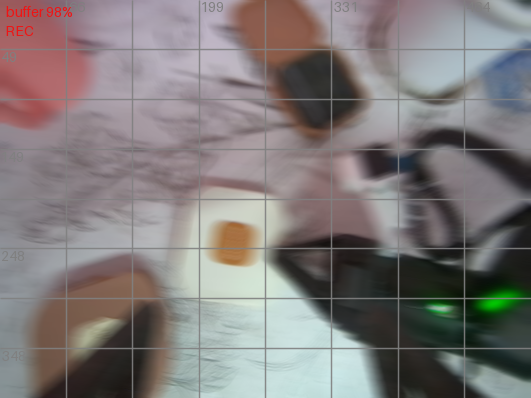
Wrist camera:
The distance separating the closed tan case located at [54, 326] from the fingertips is 0.224 m.
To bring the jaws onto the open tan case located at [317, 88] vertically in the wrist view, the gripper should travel 0.046 m up.
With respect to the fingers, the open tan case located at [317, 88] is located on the right.
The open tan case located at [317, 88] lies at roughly 0.316 m from the camera.
